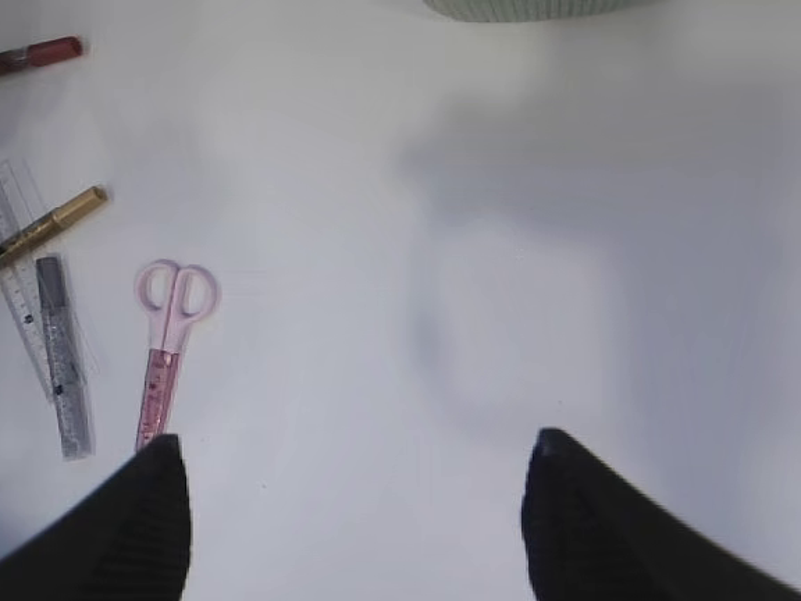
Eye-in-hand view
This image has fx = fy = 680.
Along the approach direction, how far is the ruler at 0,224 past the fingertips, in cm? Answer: 35.0
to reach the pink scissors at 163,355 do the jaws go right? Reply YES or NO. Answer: NO.
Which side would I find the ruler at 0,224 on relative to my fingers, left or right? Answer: left
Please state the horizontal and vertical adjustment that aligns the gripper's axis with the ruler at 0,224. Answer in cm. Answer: left by 22.9 / down by 6.7
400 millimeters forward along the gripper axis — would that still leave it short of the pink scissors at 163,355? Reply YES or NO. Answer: NO.
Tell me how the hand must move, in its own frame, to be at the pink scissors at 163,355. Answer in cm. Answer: left by 11.2 / down by 13.0 / forward by 27.8
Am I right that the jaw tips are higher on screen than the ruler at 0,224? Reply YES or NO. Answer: NO.
